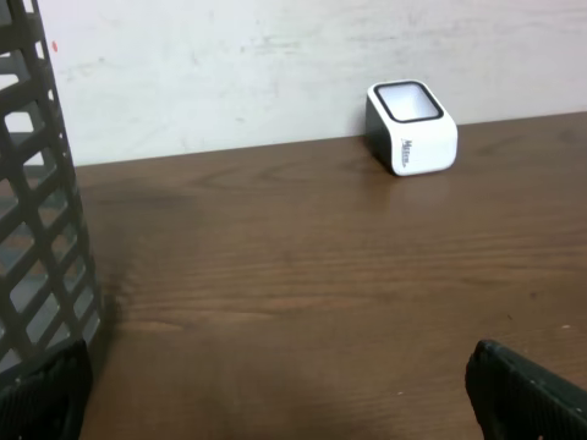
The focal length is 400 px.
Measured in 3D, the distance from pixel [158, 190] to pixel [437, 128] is 35.8cm.
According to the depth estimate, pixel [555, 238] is 39.9cm from the camera.
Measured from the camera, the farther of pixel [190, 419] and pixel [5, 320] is pixel [190, 419].
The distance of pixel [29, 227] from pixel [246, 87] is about 43.3cm.
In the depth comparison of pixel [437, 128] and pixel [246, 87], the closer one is pixel [437, 128].
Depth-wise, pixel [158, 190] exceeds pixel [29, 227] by 33.2cm.
